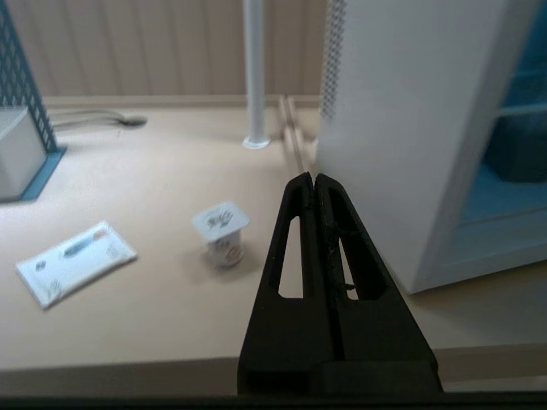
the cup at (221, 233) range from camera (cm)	46.4
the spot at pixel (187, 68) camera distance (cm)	90.6
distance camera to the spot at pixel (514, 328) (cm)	42.9
